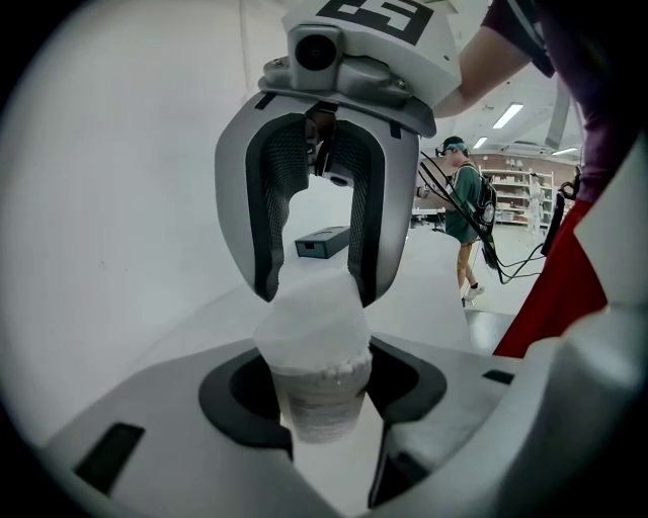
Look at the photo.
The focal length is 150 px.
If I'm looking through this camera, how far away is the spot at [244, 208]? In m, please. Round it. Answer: 0.08 m
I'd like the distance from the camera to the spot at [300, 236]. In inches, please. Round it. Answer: 25 in
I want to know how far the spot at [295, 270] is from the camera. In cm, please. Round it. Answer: 49 cm
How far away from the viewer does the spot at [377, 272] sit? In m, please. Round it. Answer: 0.08 m
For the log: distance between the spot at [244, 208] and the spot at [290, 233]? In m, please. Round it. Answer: 0.53 m
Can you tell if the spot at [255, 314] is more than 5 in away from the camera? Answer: Yep
